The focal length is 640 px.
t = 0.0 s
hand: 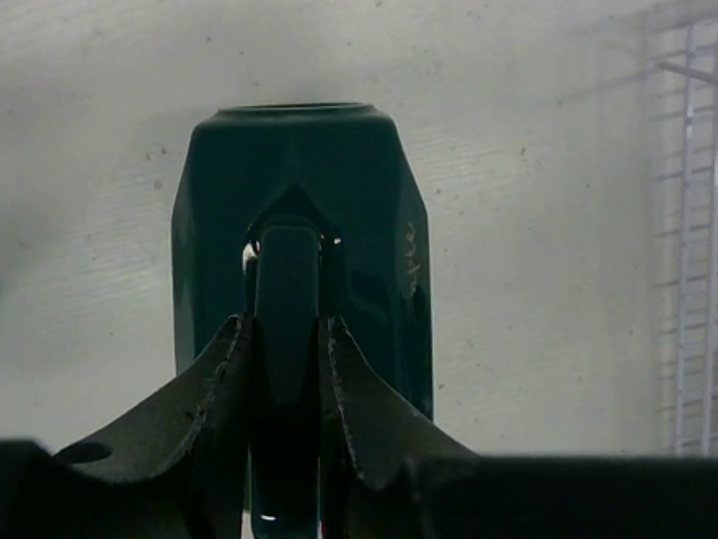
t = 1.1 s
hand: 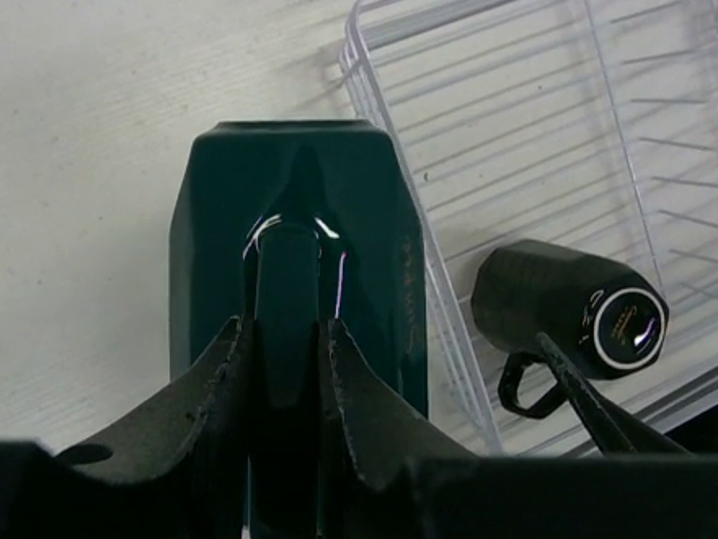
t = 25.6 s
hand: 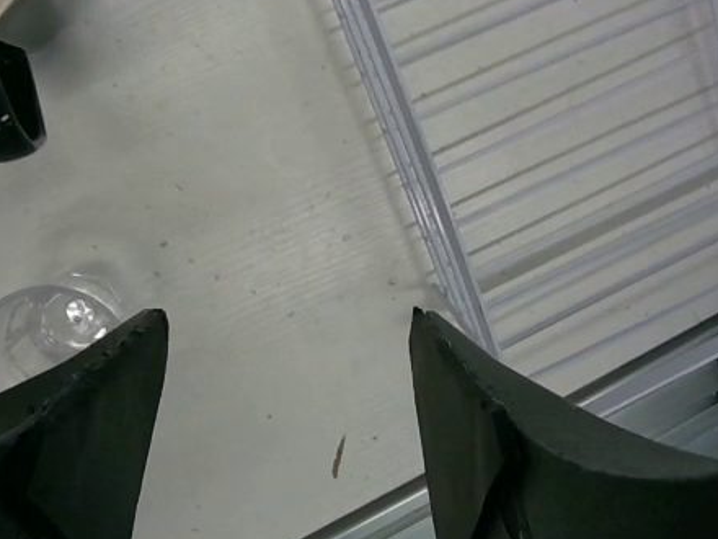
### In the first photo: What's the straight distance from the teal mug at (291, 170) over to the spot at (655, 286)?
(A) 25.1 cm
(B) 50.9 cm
A

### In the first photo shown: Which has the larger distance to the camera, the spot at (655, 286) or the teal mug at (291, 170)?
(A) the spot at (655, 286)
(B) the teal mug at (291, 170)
A

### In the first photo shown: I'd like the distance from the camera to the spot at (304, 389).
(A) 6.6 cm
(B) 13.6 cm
B

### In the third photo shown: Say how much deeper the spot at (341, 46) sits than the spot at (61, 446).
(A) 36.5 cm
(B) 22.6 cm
B

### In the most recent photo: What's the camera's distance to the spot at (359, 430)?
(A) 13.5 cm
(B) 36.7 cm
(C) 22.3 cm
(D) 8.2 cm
B

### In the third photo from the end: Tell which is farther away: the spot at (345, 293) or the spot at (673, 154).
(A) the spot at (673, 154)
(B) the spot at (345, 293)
A

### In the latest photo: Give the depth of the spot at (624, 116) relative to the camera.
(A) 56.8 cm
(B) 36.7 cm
B

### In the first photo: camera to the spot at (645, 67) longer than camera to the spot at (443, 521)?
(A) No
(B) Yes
B

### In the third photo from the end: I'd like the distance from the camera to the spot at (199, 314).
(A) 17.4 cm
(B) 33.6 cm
A

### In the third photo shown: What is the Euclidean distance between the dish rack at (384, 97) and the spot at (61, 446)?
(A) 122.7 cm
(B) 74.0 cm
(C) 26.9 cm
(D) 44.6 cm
C

